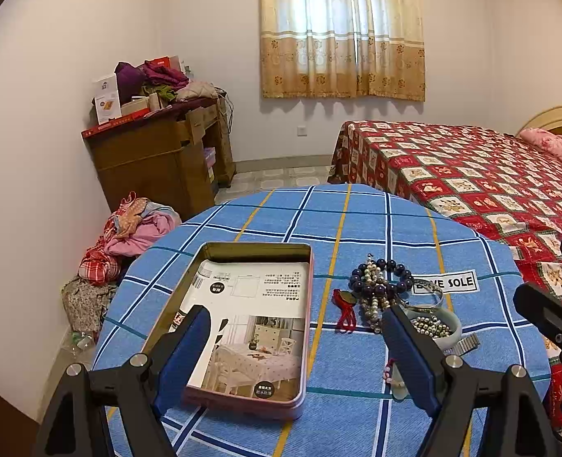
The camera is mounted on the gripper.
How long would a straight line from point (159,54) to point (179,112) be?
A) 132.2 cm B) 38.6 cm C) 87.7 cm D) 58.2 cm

A) 132.2 cm

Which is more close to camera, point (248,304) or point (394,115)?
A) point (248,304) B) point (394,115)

A) point (248,304)

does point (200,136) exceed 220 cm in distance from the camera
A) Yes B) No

B) No

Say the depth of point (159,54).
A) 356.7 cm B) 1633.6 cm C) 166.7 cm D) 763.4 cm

C) 166.7 cm

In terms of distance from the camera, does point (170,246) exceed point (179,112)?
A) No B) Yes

A) No

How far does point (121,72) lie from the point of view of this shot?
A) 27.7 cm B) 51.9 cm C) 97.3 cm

C) 97.3 cm

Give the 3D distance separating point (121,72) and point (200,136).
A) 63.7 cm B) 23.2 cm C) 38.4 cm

A) 63.7 cm

